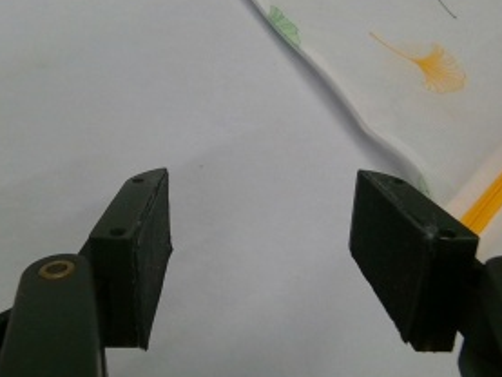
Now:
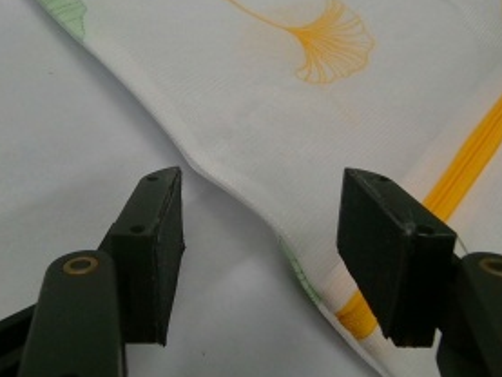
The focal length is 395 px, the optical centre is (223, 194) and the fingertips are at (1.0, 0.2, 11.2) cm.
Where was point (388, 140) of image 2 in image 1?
[475, 136]
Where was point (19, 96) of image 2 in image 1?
[259, 74]
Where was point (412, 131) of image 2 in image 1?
[489, 134]
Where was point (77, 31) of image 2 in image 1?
[294, 40]
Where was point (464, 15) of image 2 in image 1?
out of view
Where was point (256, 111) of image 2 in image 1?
[400, 103]
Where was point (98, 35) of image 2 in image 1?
[305, 45]
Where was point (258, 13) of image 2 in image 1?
[393, 46]
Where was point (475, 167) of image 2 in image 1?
out of view
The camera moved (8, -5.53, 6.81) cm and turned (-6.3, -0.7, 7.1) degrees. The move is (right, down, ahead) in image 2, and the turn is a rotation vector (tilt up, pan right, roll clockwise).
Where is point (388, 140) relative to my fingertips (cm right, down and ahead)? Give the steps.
In image 1: (475, 136)
Lens distortion: small
Corrected for the turn = (475, 136) rotated by (6.3, 0.7, -7.1) degrees = (477, 58)
Parallax in x = 477 - 388 = 89 px
Pixels from centre = 477 - 223 = 254 px
Depth = (focal length * move right - pixels from centre * move ahead) / parallax = (395 * 8 - 254 * 6.81) / 89 = (3160 - 1729.74) / 89 = 1430.26 / 89 = 16.1 cm
Right of the camera = (x - centre x) * depth / focal length = (388 - 223) * 16.1 / 395 = 6.7 cm
Down from the camera = (y - centre y) * depth / focal length = (140 - 194) * 16.1 / 395 = -2.2 cm
From the fingertips = (right, down, depth) - fingertips = (6.7, -2.2, 16.1) - (1.0, 0.2, 11.2) = (5.7, -2.4, 4.9) cm
Between the fingers? no
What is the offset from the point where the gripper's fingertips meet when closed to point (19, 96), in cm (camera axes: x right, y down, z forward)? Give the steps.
In image 1: (259, 74)
Lens distortion: small
Corrected for the turn = (259, 74) rotated by (6.3, 0.7, -7.1) degrees = (247, 21)
Parallax in x = 247 - 19 = 228 px
Pixels from centre = 247 - 223 = 24 px
Depth = (focal length * move right - pixels from centre * move ahead) / parallax = (395 * 8 - 24 * 6.81) / 228 = (3160 - 163.44) / 228 = 2996.56 / 228 = 13.1 cm
Right of the camera = (x - centre x) * depth / focal length = (19 - 223) * 13.1 / 395 = -6.8 cm
Down from the camera = (y - centre y) * depth / focal length = (96 - 194) * 13.1 / 395 = -3.3 cm
From the fingertips = (right, down, depth) - fingertips = (-6.8, -3.3, 13.1) - (1.0, 0.2, 11.2) = (-7.8, -3.5, 1.9) cm
Between the fingers? no
